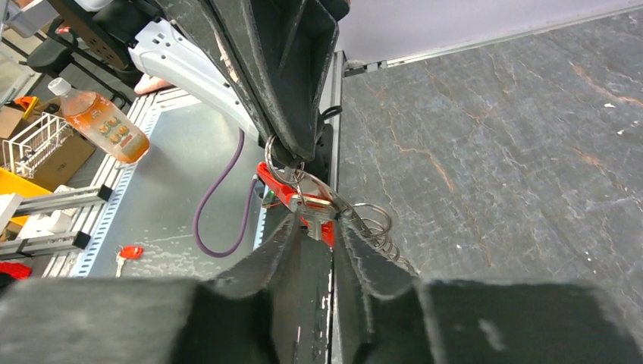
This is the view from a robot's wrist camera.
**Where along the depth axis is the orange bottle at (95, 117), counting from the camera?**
Roughly 62.0 cm

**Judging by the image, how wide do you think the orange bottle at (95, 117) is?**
Roughly 8.1 cm

